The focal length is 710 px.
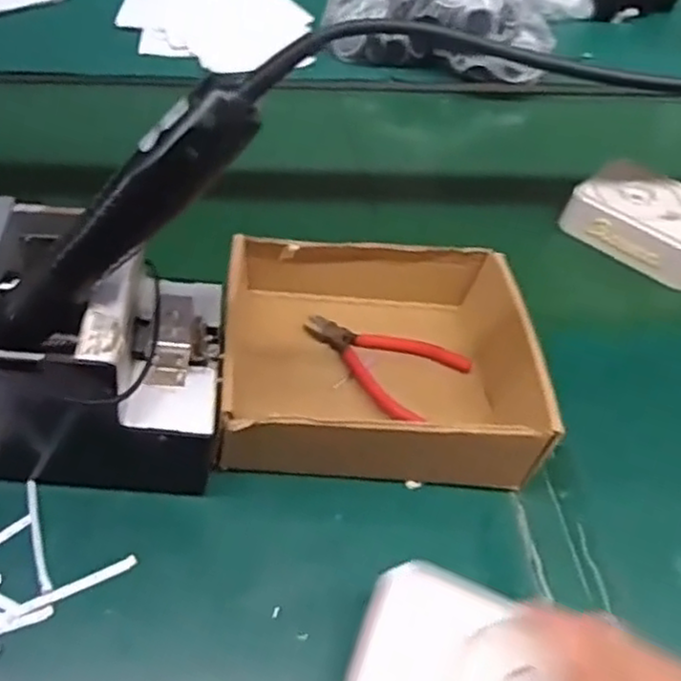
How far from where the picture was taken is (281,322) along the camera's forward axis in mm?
574

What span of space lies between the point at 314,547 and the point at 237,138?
0.904 feet

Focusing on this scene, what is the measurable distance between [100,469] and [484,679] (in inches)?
11.34

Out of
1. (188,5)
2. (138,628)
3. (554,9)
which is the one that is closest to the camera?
(138,628)

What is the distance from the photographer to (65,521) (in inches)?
17.50

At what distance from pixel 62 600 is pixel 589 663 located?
28.6 centimetres

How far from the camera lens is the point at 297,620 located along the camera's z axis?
445 millimetres

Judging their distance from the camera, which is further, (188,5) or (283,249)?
(188,5)

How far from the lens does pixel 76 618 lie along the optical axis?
413 millimetres

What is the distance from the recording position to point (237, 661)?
0.427 m

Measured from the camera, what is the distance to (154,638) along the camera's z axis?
1.379 feet

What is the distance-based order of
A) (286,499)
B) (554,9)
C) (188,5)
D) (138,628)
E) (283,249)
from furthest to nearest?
1. (554,9)
2. (188,5)
3. (283,249)
4. (286,499)
5. (138,628)

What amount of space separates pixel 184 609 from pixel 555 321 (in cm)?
59.6

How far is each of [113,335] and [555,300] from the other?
62.1 centimetres

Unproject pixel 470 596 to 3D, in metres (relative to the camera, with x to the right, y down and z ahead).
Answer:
(0.065, 0.139, 0.418)

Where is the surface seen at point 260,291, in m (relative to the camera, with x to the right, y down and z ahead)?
(-0.070, -0.041, 0.594)

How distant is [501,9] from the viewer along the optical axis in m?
0.868

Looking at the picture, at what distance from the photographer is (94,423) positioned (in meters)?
0.496

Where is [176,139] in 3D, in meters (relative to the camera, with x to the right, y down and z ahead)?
(-0.078, -0.095, 0.321)

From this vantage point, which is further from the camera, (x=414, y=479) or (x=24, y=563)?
(x=414, y=479)

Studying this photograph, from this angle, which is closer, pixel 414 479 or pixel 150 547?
pixel 150 547

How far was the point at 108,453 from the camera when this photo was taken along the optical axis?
518 millimetres

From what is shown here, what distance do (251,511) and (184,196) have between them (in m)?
0.233
